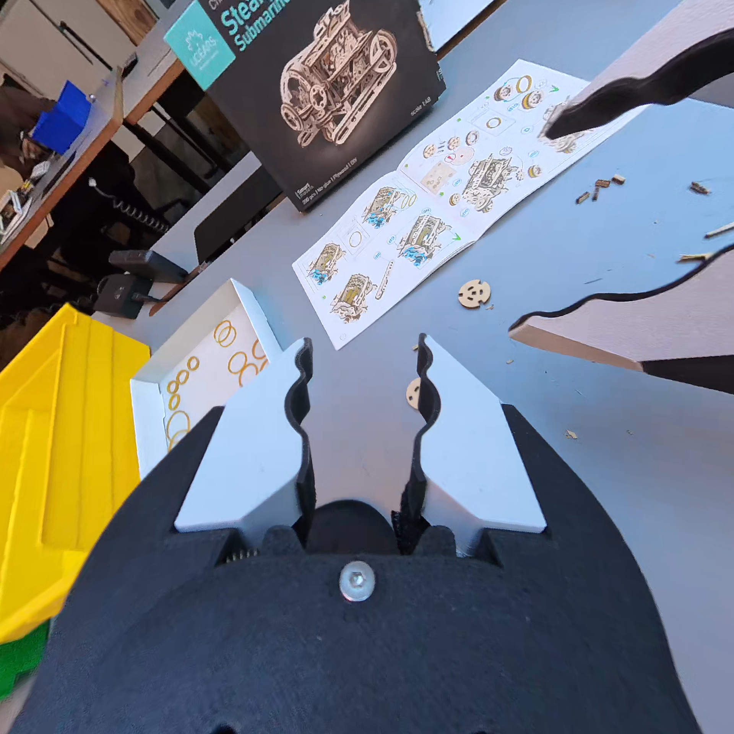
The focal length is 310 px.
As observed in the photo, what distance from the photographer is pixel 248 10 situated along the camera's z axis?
0.254 m

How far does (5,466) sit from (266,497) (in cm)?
54.9

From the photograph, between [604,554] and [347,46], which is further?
[347,46]

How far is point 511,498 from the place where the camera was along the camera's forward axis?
0.067 m

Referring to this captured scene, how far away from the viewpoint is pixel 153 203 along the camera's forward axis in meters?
2.759

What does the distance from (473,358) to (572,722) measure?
0.206 meters

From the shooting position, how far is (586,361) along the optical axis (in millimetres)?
195

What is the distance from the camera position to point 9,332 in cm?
325.4

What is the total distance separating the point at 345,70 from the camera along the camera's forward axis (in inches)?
11.44

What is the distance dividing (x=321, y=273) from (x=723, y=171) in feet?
1.012

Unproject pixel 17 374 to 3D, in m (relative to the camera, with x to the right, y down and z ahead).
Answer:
(-0.458, 0.009, 0.403)

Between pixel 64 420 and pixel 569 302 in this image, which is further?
pixel 64 420

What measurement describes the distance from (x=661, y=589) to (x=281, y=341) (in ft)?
1.066

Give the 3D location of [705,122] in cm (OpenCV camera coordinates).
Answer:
(22.9, -16.5, 20.8)

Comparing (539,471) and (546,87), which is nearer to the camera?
(539,471)

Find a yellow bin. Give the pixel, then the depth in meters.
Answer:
(51, 457), 0.265 meters

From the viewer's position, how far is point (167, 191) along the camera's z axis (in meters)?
2.729

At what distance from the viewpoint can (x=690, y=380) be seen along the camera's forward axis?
77 mm
